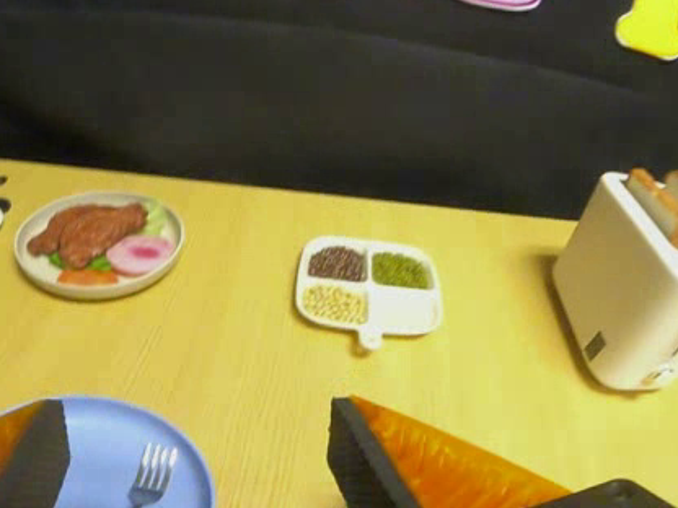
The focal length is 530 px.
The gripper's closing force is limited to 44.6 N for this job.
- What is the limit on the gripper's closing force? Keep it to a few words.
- 44.6 N
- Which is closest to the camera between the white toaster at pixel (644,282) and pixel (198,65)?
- When the white toaster at pixel (644,282) and pixel (198,65) are compared by distance to the camera, the closer is the white toaster at pixel (644,282).
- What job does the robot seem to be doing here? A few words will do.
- Handling tableware and food items
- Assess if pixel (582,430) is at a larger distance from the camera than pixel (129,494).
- yes
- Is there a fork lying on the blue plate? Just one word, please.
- Yes
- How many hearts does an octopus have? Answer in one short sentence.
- An octopus has three hearts.
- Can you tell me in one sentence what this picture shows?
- A robot gripper with orange pads reaches over a light wooden table holding a blue plate with a fork, a plate of food, a divided white tray of beans or grains, and a white toaster with bread in it.
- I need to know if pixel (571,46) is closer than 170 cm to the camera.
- yes
